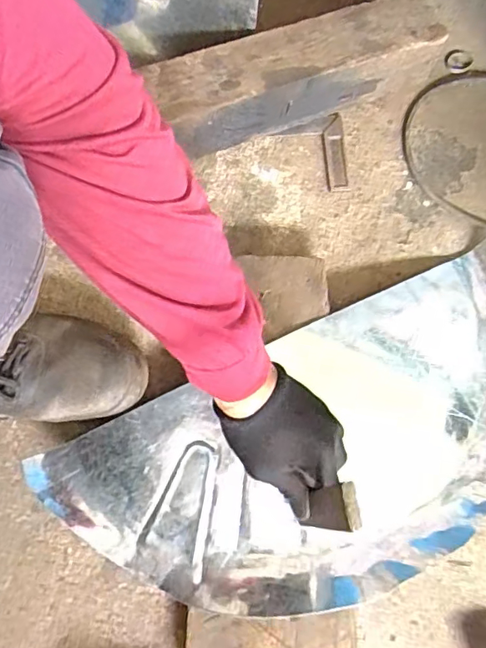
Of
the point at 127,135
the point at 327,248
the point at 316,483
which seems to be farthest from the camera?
the point at 327,248

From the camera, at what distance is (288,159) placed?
0.657 m

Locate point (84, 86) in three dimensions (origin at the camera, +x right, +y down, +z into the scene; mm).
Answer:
(-77, -115, 242)

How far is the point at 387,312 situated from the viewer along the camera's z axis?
0.574 metres

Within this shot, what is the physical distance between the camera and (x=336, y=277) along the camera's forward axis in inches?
24.43

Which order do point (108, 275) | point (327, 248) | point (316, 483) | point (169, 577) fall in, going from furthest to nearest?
point (327, 248) → point (169, 577) → point (316, 483) → point (108, 275)

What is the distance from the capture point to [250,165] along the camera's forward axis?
2.176 feet

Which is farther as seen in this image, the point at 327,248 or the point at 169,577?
the point at 327,248

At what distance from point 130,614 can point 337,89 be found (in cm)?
62.9

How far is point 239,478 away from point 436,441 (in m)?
0.207

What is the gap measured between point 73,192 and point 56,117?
0.045 metres

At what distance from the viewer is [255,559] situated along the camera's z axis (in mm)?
502

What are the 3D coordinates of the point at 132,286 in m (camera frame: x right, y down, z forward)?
(-0.072, -0.025, 0.333)

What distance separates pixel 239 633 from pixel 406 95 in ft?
2.173

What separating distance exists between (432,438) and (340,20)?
496 mm

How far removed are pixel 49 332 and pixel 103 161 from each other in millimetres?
330

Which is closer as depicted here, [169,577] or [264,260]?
[169,577]

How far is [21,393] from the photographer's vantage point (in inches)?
20.75

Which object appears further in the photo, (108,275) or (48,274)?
(48,274)

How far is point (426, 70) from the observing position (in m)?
0.646

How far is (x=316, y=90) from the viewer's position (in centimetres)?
59.7

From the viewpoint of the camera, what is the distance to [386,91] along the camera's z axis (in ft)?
2.153

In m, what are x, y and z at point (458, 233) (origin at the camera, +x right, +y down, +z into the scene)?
(0.266, -0.112, 0.623)
